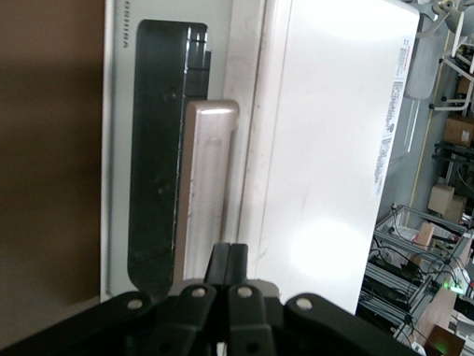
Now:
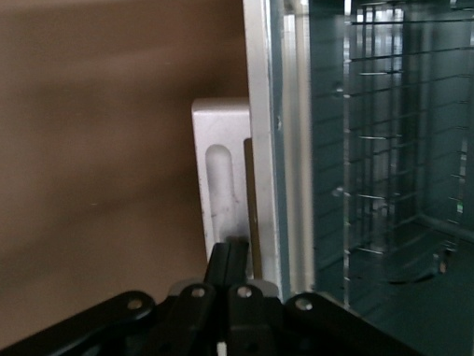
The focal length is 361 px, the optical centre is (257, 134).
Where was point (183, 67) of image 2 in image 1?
[5, 50]
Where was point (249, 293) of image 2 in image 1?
on the gripper
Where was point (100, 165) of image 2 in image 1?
out of view
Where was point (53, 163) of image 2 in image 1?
out of view
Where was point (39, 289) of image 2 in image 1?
out of view
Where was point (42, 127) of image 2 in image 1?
out of view
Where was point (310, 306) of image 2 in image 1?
on the gripper
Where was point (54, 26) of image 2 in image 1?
out of view
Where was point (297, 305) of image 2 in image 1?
on the gripper
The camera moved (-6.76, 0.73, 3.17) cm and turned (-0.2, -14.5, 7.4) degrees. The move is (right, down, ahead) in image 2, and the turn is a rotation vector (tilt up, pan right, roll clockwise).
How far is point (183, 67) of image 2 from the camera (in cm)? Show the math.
In image 1: (5, 50)
Lens distortion: small
Without the rotation = (5, 50) rotated by (0.2, 14.5, -7.4) degrees = (115, 83)
Parallax in x = 115 - 183 = -68 px
Pixels from centre = 115 - 257 = -142 px
Depth = (focal length × move right - pixels from centre × move ahead) / parallax = (361 × (-6.76) - (-142) × 3.17) / (-68) = (-2440.36 - (-450.14)) / (-68) = -1990.22 / (-68) = 29.3 cm
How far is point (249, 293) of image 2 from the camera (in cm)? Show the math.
In image 1: it moves with the camera, so can't triangulate
Depth ≈ 10.6 cm
